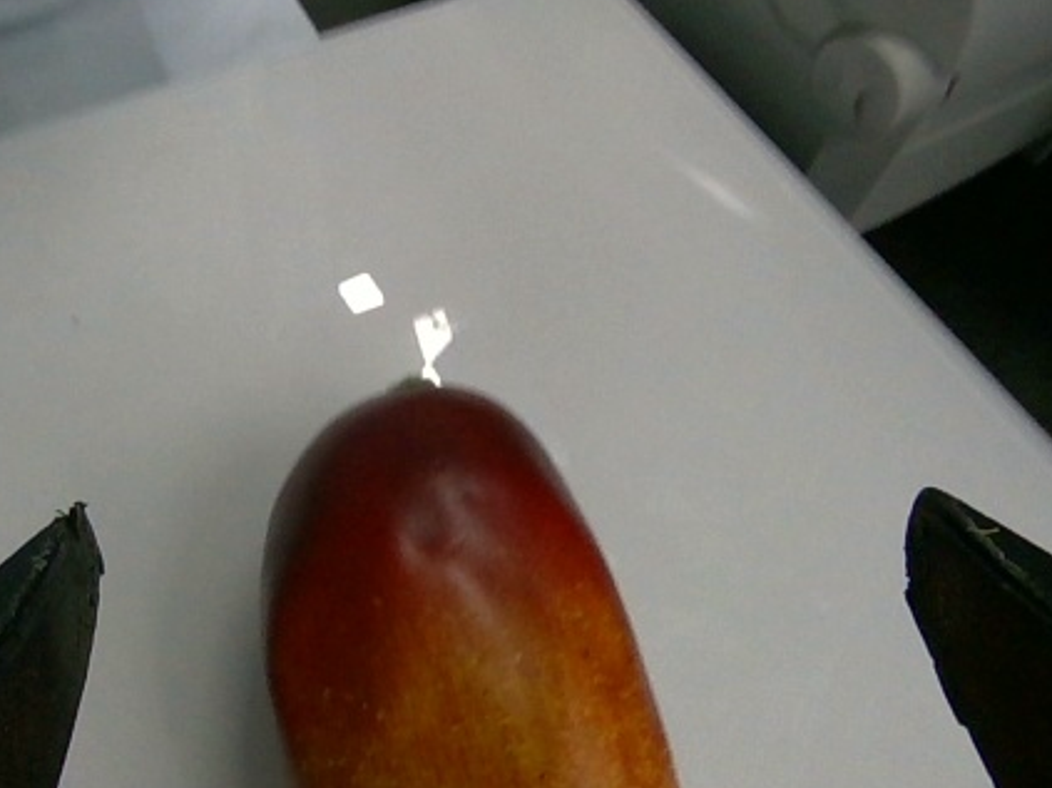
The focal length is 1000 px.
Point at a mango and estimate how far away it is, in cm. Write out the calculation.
Position in the image: (461, 679)
Edges: (273, 695), (623, 610)
Size in pixels = √((623 - 273)² + (695 - 610)²) = 360 px
True size ≈ 5.6 cm
Depth = focal length · true size / size in pixels = 1000 · 5.6 / 360 = 15.6 cm
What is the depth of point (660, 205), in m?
0.27
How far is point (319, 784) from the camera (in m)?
0.14
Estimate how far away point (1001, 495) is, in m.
0.23
